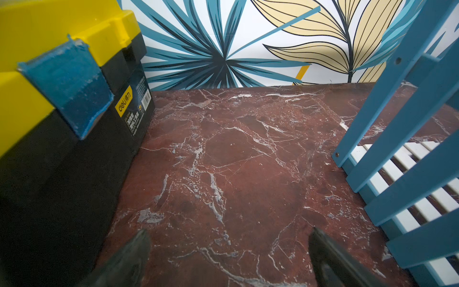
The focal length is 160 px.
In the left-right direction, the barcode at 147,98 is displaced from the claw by 15cm to the left.
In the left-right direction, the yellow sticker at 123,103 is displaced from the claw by 14cm to the left.
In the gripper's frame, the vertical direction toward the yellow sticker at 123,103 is up.
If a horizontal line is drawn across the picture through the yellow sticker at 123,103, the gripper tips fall below it.
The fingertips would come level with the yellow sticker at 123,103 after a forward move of 16cm.
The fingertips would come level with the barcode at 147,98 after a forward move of 23cm.
